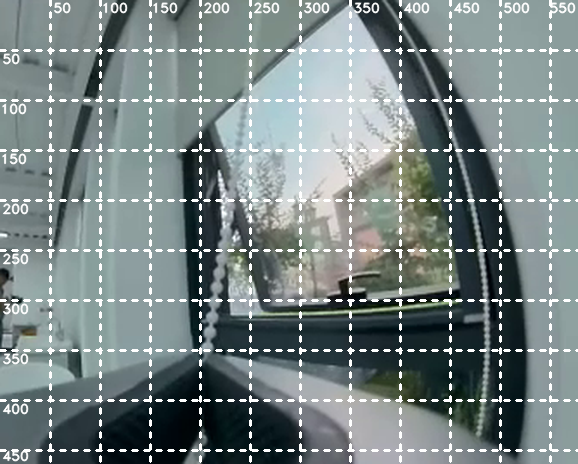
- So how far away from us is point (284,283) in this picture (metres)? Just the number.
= 0.857
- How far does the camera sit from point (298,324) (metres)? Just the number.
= 0.552
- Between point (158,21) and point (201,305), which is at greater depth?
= point (158,21)
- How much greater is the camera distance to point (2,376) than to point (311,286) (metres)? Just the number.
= 0.161
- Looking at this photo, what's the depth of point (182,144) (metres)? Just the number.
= 0.835
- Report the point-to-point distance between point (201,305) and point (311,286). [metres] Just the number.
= 0.340
